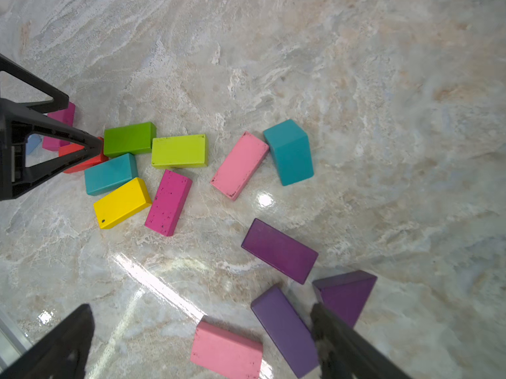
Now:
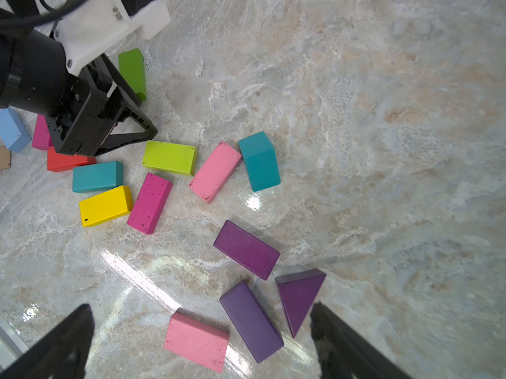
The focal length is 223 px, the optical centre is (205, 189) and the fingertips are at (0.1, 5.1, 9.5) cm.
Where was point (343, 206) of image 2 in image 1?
[389, 198]
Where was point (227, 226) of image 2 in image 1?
[255, 225]
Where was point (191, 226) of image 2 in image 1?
[215, 226]
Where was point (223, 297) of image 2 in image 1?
[255, 303]
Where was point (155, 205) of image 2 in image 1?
[174, 204]
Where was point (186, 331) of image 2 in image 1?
[215, 343]
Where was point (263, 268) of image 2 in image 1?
[299, 271]
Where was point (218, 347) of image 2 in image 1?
[251, 360]
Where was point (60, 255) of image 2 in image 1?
[75, 260]
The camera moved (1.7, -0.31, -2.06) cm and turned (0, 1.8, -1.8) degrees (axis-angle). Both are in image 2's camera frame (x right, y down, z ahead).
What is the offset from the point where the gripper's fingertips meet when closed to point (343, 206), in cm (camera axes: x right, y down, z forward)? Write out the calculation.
Match in image 1: (389, 198)
Lens distortion: small
Without the rotation = (389, 198) rotated by (0, -1.8, 1.8) degrees = (377, 203)
Shift in x = 377 − 343 = 34 px
Pixels from centre = 377 − 205 = 172 px
Depth = (focal length × move right − pixels from centre × move ahead) ÷ shift = (223 × 1.7 − 172 × (-2.06)) ÷ 34 = (379.1 − (-354.32)) ÷ 34 = 733.42 ÷ 34 = 21.6 cm
Right of the camera = (x − centre x) × depth ÷ focal length = (343 − 205) × 21.6 ÷ 223 = 13.4 cm
Down from the camera = (y − centre y) × depth ÷ focal length = (206 − 189) × 21.6 ÷ 223 = 1.6 cm
Offset = (right, down, depth) − fingertips = (13.4, 1.6, 21.6) − (0.1, 5.1, 9.5) = (13.3, -3.5, 12.1) cm
Is that point where the fingertips would close? no
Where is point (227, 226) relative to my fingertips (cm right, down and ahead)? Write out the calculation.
Match in image 1: (255, 225)
Lens distortion: small
Without the rotation = (255, 225) rotated by (0, -1.8, 1.8) degrees = (247, 226)
Shift in x = 247 − 227 = 20 px
Pixels from centre = 247 − 205 = 42 px
Depth = (focal length × move right − pixels from centre × move ahead) ÷ shift = (223 × 1.7 − 42 × (-2.06)) ÷ 20 = (379.1 − (-86.52)) ÷ 20 = 465.62 ÷ 20 = 23.3 cm
Right of the camera ≈ 2.2 cm
Down from the camera ≈ 3.7 cm
Offset = (right, down, depth) − fingertips = (2.2, 3.7, 23.3) − (0.1, 5.1, 9.5) = (2.1, -1.4, 13.8) cm
Is that point where the fingertips would close? no
